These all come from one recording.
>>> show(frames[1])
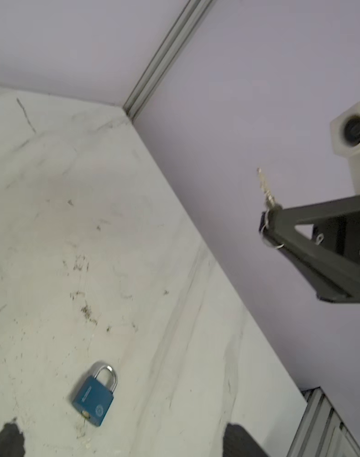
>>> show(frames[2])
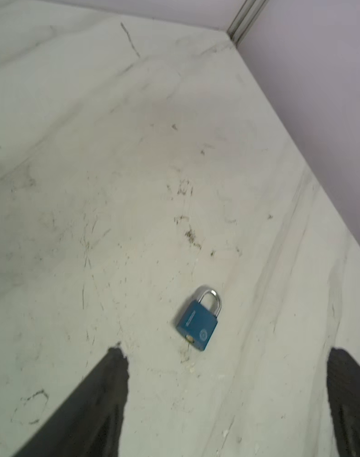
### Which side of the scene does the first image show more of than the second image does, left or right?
right

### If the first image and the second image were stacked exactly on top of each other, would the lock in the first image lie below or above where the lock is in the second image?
below

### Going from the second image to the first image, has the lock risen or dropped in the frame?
dropped

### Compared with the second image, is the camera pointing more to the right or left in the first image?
right

